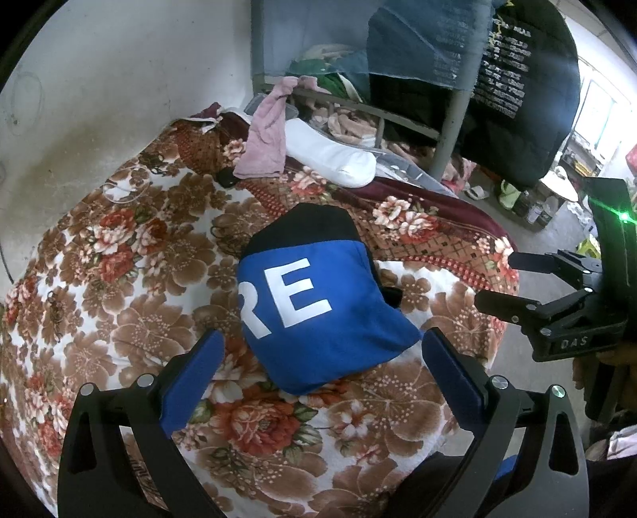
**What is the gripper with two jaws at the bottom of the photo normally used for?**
Gripping and picking things up

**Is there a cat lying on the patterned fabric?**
No

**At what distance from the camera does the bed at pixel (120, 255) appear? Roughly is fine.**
0.53m

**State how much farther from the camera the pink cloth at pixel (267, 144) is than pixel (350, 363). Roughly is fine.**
0.44m

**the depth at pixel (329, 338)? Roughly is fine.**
0.33m

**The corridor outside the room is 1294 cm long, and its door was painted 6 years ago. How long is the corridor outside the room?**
1294 cm

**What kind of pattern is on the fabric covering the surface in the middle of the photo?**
A floral pattern

